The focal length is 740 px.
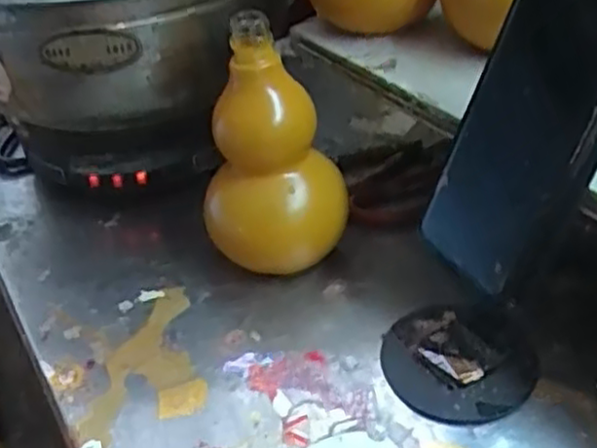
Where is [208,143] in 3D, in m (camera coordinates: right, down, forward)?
(-0.075, -0.067, 0.620)

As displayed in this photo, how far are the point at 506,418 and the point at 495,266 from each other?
0.089 meters

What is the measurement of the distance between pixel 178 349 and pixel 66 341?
0.076 meters

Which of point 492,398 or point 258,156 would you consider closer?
point 492,398

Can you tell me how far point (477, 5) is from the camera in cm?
49.9

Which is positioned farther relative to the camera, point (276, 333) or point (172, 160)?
point (172, 160)

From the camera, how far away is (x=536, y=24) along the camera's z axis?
1.222ft

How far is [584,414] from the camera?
1.359ft

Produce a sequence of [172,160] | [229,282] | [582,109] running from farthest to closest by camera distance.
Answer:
[172,160] > [229,282] > [582,109]

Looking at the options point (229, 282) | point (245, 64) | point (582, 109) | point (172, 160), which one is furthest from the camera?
point (172, 160)

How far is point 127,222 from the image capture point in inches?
24.23

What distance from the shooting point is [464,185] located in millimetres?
415

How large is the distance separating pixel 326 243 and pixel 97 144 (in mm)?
210

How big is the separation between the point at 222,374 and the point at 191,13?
0.259 meters

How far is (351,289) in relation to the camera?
0.516 meters

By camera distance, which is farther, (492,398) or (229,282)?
(229,282)

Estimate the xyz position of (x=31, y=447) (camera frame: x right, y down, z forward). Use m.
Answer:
(-0.372, 0.312, 1.034)

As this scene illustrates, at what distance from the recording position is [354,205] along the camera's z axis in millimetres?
592

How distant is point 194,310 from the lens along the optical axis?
0.508 metres

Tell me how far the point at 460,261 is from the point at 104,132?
12.07 inches

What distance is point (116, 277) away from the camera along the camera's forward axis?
53.8cm

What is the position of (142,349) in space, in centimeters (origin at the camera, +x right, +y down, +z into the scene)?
(-10.2, 8.2, 48.5)
